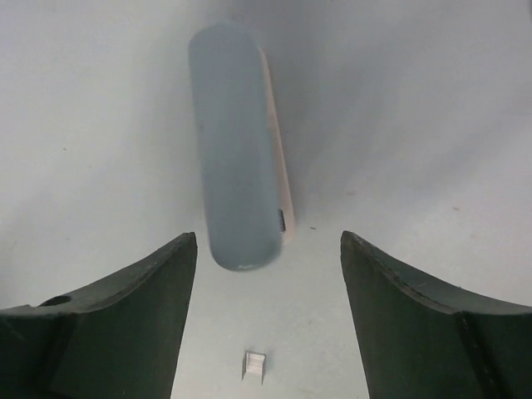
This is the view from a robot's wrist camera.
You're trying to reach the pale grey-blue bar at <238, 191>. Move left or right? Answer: left
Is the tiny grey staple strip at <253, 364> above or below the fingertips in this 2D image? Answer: below
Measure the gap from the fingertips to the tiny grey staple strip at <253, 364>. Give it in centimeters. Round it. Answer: 10
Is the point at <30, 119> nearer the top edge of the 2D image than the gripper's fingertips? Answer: yes
